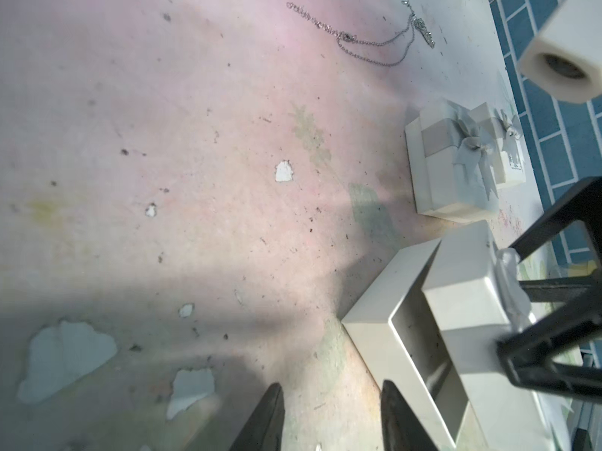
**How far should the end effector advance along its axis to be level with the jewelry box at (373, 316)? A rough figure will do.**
roughly 1 in

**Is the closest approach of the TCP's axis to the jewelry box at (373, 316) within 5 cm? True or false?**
true

